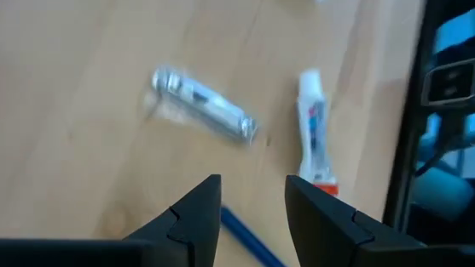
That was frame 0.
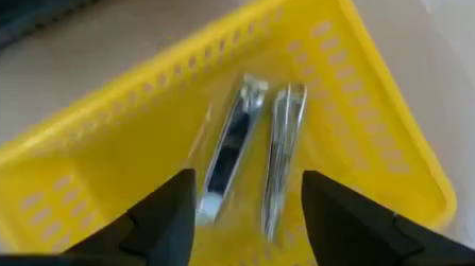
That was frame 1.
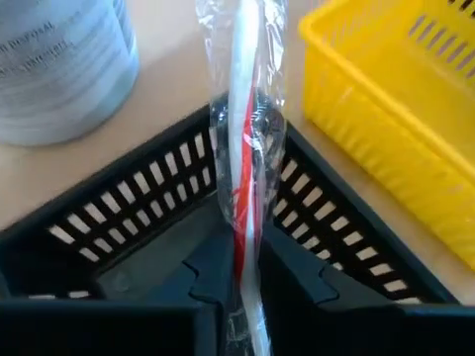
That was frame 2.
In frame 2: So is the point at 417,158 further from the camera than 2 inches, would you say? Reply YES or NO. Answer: YES
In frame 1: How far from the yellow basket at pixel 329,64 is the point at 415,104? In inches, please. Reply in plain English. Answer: Between the point at 415,104 and the yellow basket at pixel 329,64, the distance is 3.0 inches.
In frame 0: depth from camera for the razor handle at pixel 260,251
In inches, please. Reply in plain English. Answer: From where the picture was taken, the razor handle at pixel 260,251 is about 7.5 inches away.
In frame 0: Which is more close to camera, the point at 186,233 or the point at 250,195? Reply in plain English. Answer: Checking the point at 186,233 against the point at 250,195, the one with less depth is the point at 186,233.
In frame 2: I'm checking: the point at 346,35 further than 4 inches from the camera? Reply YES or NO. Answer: YES
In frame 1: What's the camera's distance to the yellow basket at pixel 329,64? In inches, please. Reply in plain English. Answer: The camera is separated from the yellow basket at pixel 329,64 by 6.1 inches.
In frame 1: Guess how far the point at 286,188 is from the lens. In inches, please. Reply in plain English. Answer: The distance between the lens and the point at 286,188 is 6.9 inches.
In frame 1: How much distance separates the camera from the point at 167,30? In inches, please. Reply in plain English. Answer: In camera coordinates, the point at 167,30 has a depth of 7.0 inches.
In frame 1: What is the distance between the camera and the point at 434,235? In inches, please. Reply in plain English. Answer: The point at 434,235 lies at roughly 2.7 inches from the camera.
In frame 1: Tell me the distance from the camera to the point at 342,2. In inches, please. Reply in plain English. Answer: The point at 342,2 is at a depth of 5.2 inches.
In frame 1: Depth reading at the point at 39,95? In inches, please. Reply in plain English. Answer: Measured from the camera, the point at 39,95 is 6.6 inches away.
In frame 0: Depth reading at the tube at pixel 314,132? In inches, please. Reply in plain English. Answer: The range from the camera to the tube at pixel 314,132 is 8.3 inches.
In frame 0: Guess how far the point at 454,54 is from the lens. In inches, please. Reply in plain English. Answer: The point at 454,54 appears at a camera distance of 12.4 inches.
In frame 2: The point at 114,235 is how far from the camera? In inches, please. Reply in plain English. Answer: The point at 114,235 has a depth from the camera of 5.5 inches.
